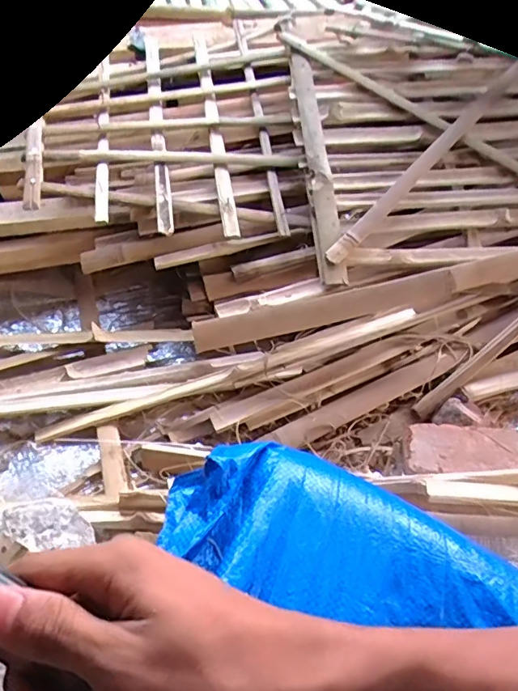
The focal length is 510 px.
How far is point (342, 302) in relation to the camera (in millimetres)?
639

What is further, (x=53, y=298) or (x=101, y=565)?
(x=53, y=298)

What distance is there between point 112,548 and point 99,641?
0.117 ft

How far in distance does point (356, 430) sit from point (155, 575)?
47.3 cm

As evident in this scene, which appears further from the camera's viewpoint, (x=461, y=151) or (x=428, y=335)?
(x=461, y=151)

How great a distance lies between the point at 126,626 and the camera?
0.197m

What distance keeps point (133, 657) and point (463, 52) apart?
91.1 centimetres

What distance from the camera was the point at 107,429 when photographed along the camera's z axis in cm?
65.8

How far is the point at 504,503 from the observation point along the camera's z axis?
0.521 meters

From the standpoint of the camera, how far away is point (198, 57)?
90.3cm

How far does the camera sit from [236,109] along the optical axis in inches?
34.06

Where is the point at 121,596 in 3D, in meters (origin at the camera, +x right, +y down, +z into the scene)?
(-0.056, 0.102, 0.206)

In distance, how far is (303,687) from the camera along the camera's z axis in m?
0.198

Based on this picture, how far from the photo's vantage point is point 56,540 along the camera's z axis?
468mm

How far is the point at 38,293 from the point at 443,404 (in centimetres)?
64.3

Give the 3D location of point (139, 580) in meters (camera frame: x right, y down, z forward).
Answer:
(-0.049, 0.096, 0.207)

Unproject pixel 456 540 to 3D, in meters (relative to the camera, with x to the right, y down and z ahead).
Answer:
(0.163, 0.162, 0.420)

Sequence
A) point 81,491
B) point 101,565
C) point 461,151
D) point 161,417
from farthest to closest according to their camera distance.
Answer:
point 461,151, point 161,417, point 81,491, point 101,565

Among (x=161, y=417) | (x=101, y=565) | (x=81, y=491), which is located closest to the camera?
(x=101, y=565)

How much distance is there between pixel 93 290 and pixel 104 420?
0.873ft

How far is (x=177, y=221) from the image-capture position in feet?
2.523
